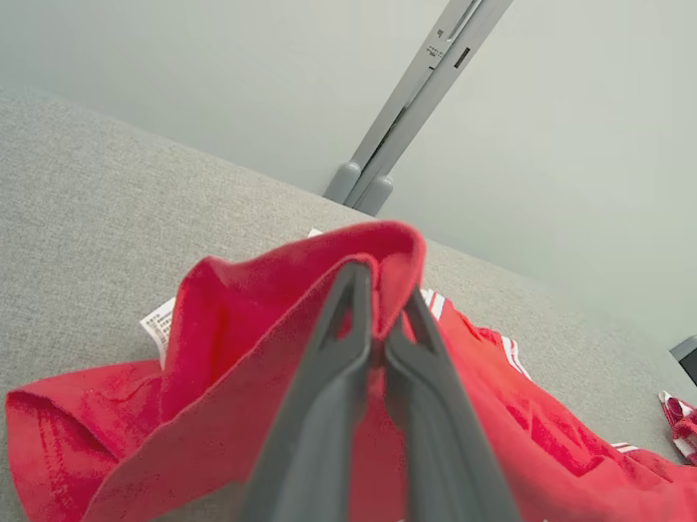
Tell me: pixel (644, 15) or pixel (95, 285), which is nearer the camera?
pixel (95, 285)
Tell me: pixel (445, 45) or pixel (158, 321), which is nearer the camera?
pixel (158, 321)
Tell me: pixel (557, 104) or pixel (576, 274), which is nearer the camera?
pixel (557, 104)
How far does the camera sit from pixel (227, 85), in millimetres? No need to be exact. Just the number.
748
